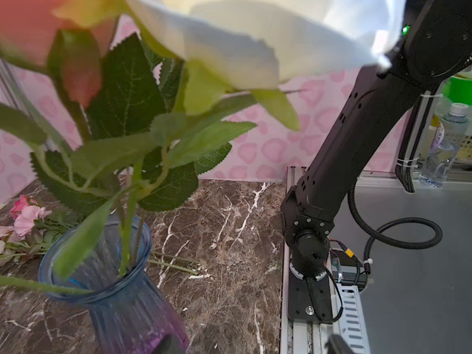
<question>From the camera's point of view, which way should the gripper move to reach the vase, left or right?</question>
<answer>left</answer>
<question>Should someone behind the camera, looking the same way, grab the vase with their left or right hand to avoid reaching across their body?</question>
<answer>left</answer>
